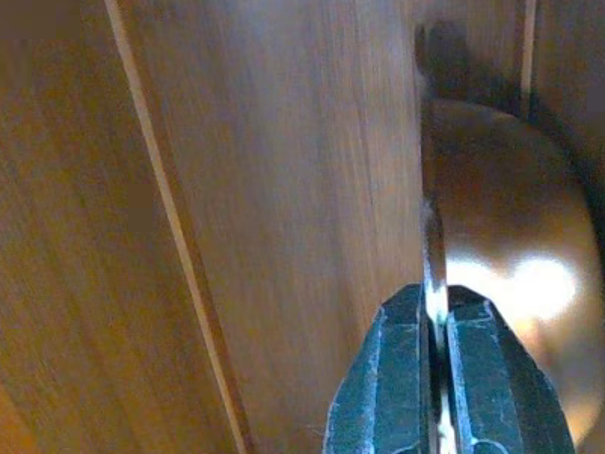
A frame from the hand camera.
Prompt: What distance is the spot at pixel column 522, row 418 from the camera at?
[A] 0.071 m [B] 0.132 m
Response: [A] 0.071 m

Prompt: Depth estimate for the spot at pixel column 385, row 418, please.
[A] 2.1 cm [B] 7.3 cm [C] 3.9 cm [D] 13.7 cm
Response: [B] 7.3 cm

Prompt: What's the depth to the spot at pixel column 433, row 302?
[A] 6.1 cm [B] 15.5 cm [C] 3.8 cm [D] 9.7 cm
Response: [D] 9.7 cm

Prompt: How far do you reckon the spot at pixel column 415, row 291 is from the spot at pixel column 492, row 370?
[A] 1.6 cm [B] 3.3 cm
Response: [B] 3.3 cm

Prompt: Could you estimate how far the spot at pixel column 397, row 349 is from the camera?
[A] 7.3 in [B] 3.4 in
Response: [B] 3.4 in

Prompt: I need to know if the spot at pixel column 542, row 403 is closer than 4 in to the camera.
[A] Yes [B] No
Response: [A] Yes

